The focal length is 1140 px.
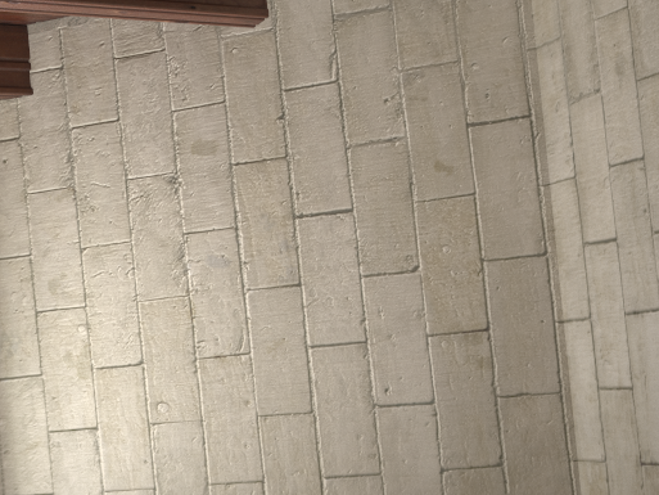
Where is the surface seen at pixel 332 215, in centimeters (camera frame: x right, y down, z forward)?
(1, -16, 594)

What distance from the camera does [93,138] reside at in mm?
6330

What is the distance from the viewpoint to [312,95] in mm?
6027

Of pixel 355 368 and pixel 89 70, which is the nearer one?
pixel 355 368

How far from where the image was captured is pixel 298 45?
607 cm

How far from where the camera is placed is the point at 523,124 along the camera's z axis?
5739mm

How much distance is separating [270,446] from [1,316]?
175 cm

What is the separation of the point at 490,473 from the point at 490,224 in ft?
4.06

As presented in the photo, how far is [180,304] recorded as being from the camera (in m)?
6.12

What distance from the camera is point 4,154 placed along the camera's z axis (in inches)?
255

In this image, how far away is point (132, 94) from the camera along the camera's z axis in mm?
6292

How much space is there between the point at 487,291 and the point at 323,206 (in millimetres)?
959

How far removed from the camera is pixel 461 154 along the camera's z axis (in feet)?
19.0

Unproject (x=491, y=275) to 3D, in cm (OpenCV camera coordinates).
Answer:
(80, 14, 571)

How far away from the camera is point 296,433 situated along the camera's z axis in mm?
5891

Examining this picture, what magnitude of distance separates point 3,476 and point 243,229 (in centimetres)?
198

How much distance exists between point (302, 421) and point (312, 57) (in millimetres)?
1895

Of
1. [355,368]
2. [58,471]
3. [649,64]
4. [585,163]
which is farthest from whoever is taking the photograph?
[58,471]

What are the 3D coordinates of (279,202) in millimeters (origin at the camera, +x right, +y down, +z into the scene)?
(-265, -234, 6025)

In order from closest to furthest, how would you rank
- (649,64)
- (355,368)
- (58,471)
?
1. (649,64)
2. (355,368)
3. (58,471)

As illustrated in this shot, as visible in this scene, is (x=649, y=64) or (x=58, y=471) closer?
(x=649, y=64)

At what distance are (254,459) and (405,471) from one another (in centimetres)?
81

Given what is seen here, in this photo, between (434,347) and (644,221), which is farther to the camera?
(434,347)
